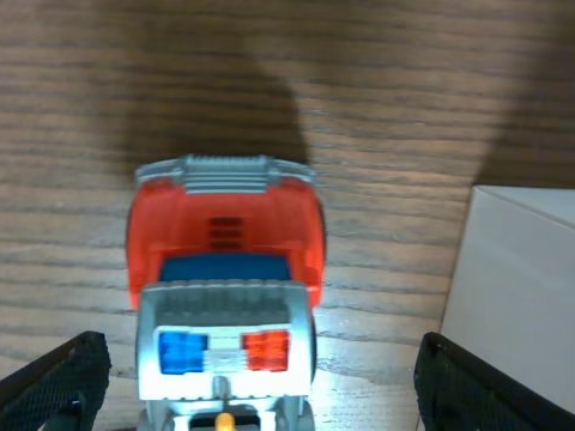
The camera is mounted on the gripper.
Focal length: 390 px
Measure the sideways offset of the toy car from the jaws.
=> 0.007 meters left
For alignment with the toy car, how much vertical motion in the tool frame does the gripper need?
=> 0.025 meters up
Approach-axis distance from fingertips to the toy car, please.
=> 0.021 meters
